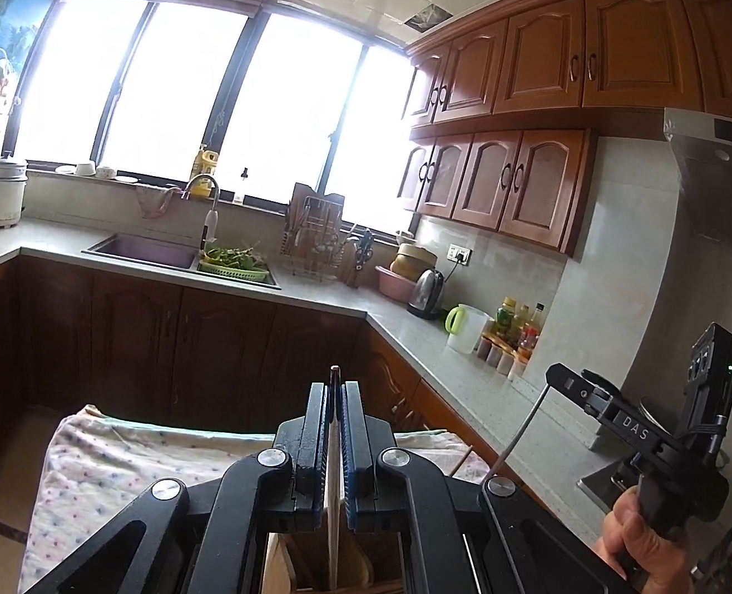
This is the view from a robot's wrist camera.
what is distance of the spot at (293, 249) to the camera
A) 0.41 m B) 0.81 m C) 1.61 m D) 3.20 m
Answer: C) 1.61 m
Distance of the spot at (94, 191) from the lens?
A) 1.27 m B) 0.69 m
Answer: A) 1.27 m
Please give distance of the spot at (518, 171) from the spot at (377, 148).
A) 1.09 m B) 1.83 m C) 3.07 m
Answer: A) 1.09 m
